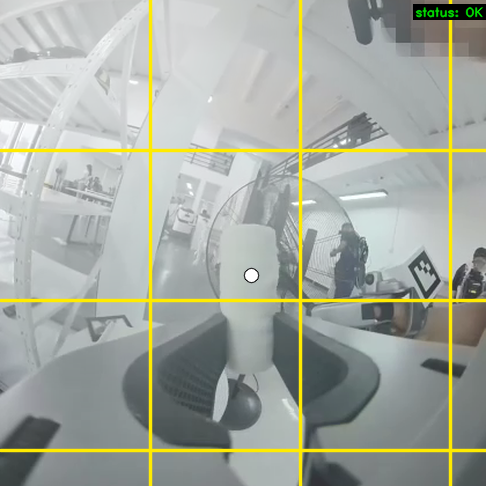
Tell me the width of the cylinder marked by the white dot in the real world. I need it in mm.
38

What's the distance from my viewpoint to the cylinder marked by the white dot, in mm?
102

